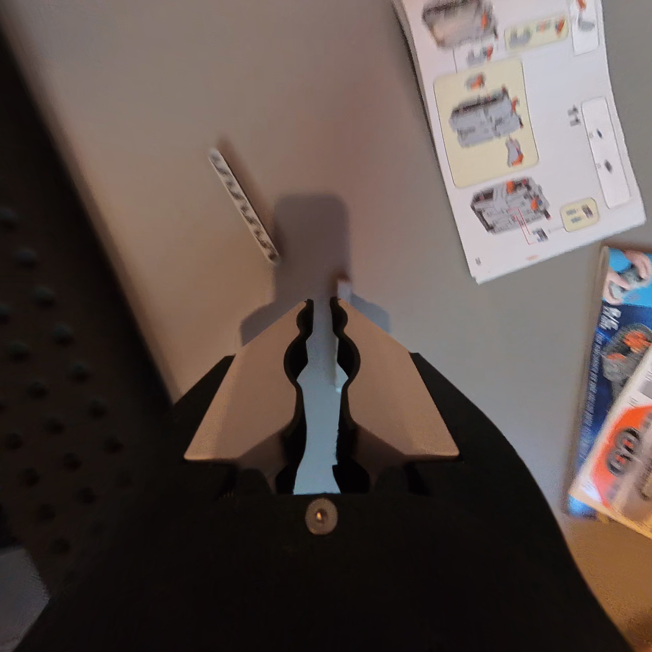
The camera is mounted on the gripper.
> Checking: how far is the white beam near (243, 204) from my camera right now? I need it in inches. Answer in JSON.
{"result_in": 6.6}
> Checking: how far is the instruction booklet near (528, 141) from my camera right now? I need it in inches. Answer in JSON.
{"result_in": 7.0}
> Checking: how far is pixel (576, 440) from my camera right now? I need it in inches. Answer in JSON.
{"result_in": 7.4}
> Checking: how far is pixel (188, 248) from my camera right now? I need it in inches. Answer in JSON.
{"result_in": 6.7}
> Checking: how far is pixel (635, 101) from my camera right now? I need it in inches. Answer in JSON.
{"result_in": 7.1}
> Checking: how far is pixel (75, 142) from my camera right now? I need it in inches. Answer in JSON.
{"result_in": 6.4}
